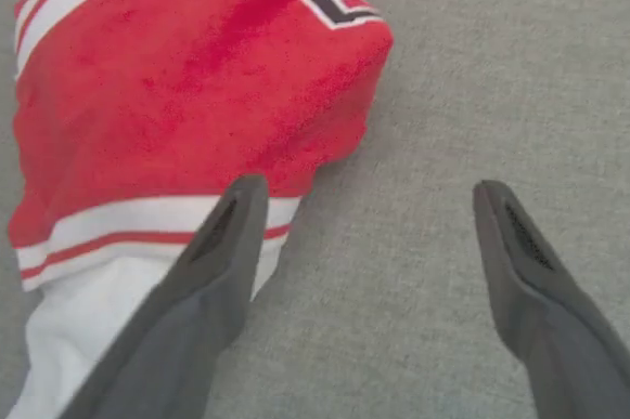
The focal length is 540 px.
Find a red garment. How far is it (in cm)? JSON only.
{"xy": [203, 46], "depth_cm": 17.6}
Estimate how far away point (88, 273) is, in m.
0.168
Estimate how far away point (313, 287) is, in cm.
18.1
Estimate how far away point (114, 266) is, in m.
0.164
